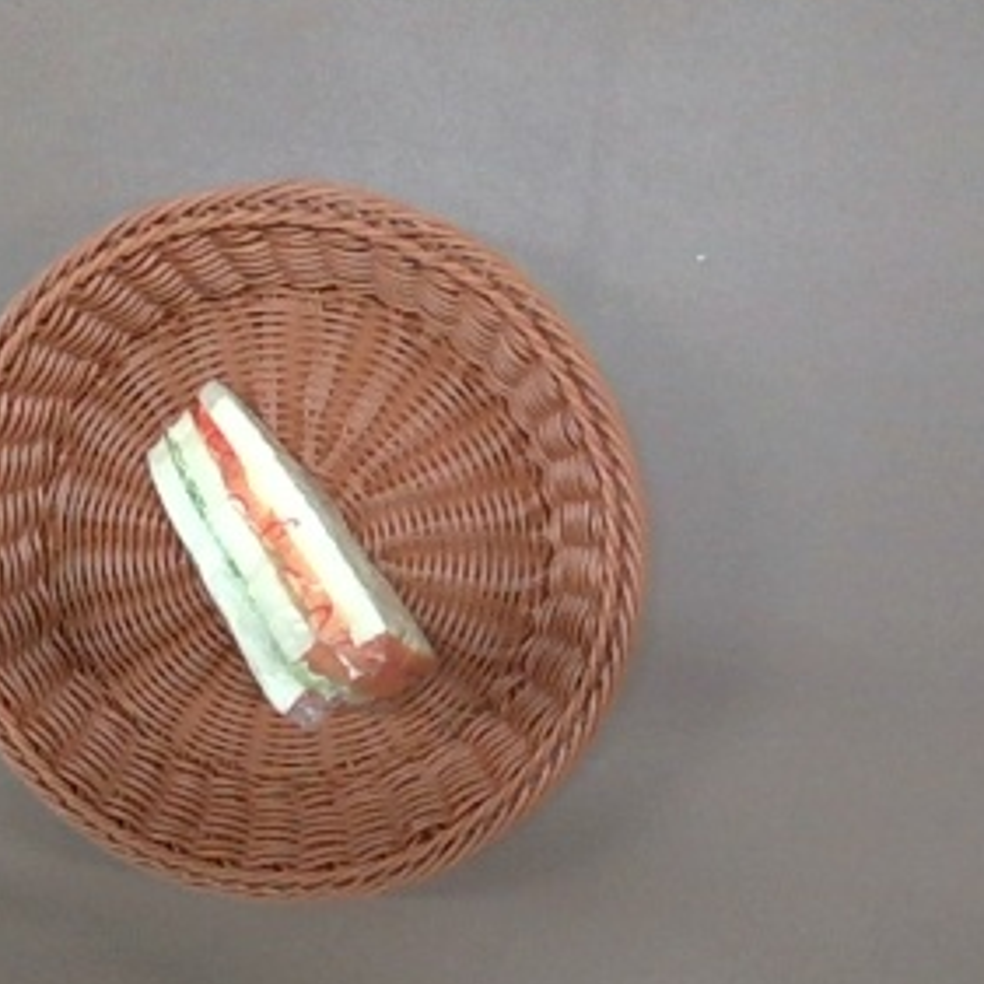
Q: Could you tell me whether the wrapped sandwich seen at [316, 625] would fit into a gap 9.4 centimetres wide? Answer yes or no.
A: Yes.
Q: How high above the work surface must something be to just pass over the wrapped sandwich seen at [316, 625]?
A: It reaches 13.0 centimetres.
